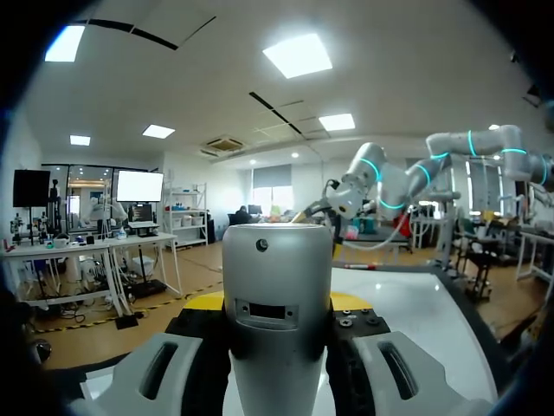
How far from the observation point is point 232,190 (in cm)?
578.1

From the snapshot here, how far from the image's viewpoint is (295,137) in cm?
389.0

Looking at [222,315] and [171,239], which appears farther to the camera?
[171,239]

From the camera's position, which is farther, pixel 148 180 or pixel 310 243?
pixel 148 180

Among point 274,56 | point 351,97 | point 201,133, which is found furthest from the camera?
point 201,133

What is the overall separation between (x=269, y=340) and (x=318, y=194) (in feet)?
16.903

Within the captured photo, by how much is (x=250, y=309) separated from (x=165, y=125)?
3.766m

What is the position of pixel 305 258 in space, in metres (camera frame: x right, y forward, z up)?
(0.010, 0.074, -0.018)

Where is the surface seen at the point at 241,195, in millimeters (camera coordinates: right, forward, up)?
(-1323, 6056, 641)

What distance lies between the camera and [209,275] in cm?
260.3

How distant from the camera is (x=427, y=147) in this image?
322.9 centimetres

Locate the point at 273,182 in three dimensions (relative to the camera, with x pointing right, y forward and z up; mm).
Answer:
(-224, 5567, 983)

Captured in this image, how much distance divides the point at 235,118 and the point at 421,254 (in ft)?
15.082

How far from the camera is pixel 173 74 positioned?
1405mm

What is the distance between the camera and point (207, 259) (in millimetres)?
3436

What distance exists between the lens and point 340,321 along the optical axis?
72 mm

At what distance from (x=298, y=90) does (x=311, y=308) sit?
106.09 inches

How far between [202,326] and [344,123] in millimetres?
3628

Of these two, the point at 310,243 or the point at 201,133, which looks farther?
the point at 201,133

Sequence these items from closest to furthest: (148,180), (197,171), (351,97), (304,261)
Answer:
(304,261), (148,180), (351,97), (197,171)

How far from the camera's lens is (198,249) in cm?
424.4

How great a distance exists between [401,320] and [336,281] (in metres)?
0.306

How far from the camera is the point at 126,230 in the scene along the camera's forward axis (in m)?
1.444
